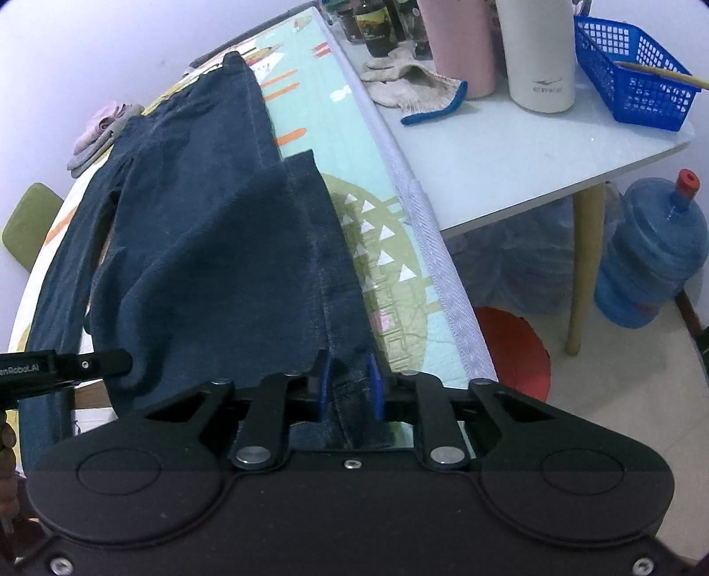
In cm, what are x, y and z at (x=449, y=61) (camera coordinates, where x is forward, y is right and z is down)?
(26.5, 10.0, -22.5)

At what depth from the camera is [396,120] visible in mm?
305

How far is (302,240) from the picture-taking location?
0.213 m

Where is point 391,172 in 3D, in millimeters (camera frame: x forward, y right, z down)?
(260, 35, -96)

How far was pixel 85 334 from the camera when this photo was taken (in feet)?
1.005

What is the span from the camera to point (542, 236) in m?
0.636

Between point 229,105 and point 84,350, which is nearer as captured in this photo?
point 84,350

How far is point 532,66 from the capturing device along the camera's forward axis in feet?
0.689

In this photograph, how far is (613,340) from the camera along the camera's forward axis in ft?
2.496

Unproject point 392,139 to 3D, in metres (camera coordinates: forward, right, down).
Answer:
(0.281, 0.040, -0.136)

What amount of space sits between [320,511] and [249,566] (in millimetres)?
15

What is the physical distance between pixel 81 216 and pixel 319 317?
1.825 ft

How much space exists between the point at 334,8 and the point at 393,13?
0.196 meters

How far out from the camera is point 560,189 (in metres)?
0.212

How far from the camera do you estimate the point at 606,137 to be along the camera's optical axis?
8.40 inches

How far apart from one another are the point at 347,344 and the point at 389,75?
0.342m

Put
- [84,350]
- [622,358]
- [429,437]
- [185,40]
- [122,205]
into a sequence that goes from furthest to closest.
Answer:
[185,40] > [622,358] > [122,205] > [84,350] > [429,437]

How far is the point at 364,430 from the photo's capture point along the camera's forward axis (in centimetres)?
15.5

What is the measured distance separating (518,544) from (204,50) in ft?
7.355

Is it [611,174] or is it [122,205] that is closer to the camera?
[611,174]

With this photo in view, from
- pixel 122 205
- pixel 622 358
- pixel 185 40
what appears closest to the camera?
pixel 122 205

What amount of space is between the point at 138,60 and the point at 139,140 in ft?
5.548

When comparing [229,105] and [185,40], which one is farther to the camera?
[185,40]
